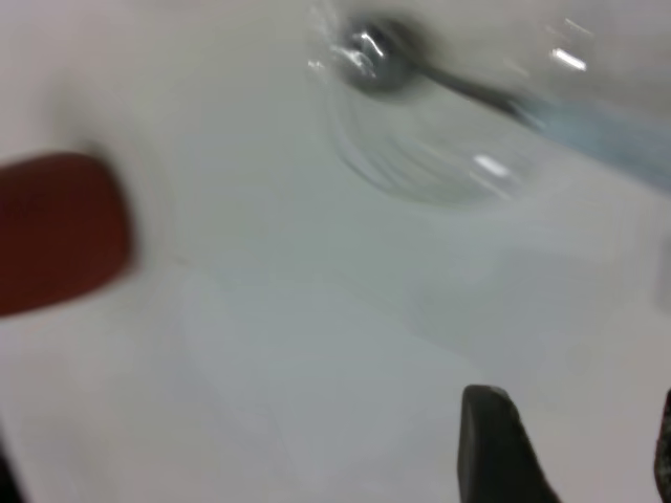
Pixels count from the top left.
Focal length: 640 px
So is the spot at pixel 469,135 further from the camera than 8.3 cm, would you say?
Yes.
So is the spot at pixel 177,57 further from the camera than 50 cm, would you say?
No.
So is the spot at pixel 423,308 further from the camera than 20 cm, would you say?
Yes.
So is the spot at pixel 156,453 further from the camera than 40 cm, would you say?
Yes.
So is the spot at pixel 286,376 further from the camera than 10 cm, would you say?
Yes.
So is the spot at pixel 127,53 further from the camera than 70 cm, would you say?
No.
